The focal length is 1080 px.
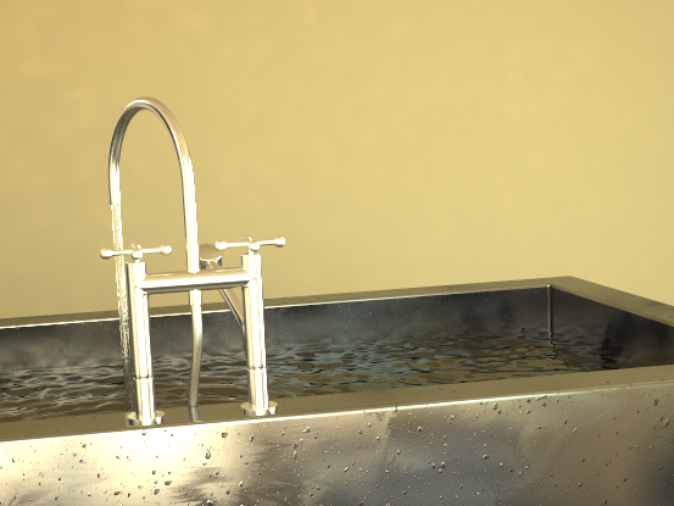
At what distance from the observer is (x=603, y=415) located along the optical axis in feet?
5.32

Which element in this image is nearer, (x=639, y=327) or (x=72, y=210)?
(x=639, y=327)

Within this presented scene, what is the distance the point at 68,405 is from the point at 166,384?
0.23 m

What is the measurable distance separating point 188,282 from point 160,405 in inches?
24.7

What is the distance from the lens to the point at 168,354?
2455 mm

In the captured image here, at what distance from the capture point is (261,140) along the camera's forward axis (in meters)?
4.85

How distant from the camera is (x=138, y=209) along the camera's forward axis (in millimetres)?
4763

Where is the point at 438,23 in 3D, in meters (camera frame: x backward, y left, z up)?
(-4.96, -0.46, 1.04)

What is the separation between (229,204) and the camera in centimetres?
485

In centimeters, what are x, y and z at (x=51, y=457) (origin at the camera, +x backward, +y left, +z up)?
(-146, 39, -28)

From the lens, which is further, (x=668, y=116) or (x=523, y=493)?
(x=668, y=116)

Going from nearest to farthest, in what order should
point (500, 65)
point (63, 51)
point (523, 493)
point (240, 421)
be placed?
point (240, 421)
point (523, 493)
point (63, 51)
point (500, 65)

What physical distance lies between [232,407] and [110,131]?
131 inches

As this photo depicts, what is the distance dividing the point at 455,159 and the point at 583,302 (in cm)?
264

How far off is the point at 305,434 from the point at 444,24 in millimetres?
3706

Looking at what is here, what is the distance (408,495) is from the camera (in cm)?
157

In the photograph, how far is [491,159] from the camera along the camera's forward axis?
5.08 meters

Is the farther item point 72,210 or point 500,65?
point 500,65

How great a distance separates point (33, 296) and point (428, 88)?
6.61 ft

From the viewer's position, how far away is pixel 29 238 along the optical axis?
467 cm

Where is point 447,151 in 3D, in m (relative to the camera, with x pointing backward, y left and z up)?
(-5.03, -0.51, 0.47)

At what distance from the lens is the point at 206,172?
4.81 m

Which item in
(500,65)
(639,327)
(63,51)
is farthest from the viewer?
(500,65)
